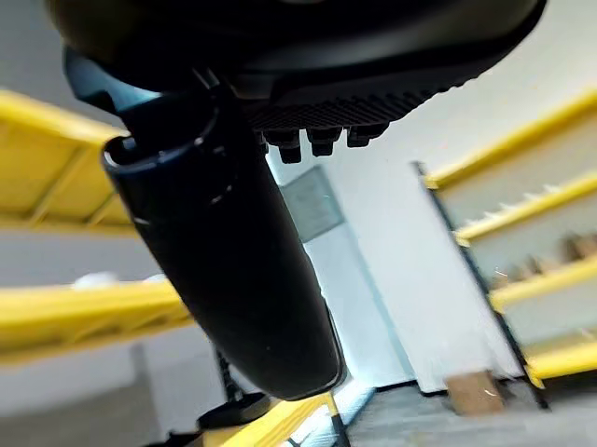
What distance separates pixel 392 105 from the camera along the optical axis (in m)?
0.064

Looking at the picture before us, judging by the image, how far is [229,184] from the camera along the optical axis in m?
0.053

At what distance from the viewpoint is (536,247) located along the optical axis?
5.002 feet

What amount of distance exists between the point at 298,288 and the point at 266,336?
16mm

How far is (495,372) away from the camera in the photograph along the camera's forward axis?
1539mm

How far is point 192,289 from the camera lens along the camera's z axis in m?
0.063

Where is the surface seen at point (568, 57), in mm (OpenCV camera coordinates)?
(1476, -946, 1505)

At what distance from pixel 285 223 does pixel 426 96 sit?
4.1 centimetres

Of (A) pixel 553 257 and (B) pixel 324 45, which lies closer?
(B) pixel 324 45

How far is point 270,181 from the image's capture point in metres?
0.061

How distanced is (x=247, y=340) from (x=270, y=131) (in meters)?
0.061

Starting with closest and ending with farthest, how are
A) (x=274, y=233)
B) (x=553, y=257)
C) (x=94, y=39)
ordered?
(x=94, y=39), (x=274, y=233), (x=553, y=257)

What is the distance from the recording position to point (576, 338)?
1392 mm

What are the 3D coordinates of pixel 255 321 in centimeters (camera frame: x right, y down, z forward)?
(-1.0, 2.2, 6.9)

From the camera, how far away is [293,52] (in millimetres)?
48

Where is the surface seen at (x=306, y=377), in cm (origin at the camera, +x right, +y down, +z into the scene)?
(0.3, 4.3, 8.3)

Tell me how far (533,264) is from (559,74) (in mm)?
1049

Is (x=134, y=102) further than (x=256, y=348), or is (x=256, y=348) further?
(x=256, y=348)

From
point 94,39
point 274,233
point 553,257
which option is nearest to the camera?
point 94,39

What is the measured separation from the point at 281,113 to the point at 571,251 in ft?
6.511

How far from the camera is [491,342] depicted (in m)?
1.547

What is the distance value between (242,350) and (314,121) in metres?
0.062

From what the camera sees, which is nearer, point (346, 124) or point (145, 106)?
point (145, 106)
